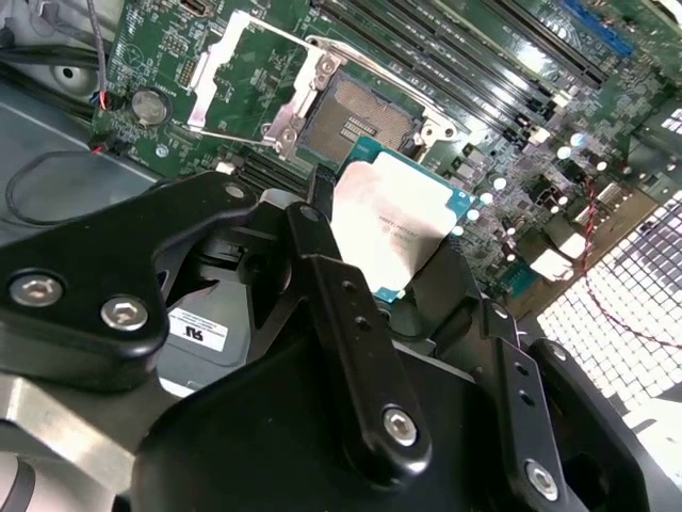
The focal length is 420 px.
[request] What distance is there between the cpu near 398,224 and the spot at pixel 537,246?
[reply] 17.1cm.
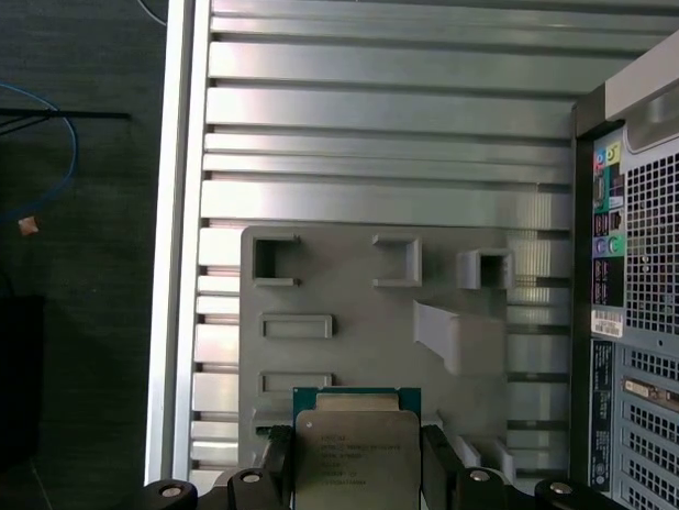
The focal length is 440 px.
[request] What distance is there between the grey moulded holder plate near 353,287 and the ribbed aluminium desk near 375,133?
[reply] 13.0cm.
